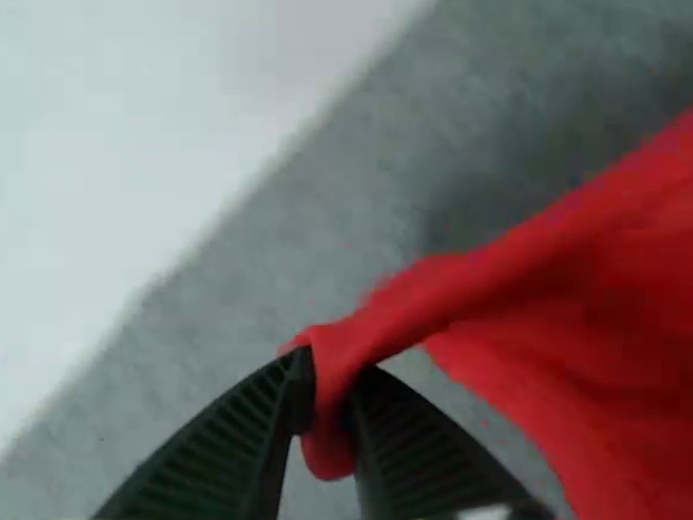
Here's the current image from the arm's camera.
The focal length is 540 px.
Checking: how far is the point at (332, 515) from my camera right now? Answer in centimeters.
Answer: Roughly 25.5 cm from the viewpoint.
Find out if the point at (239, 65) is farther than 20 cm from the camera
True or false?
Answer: True.
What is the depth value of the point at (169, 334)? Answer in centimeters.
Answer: Looks like 33.1 cm.
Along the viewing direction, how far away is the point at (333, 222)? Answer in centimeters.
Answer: The depth is 29.4 cm.
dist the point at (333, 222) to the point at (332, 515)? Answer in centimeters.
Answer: approx 14.6 cm
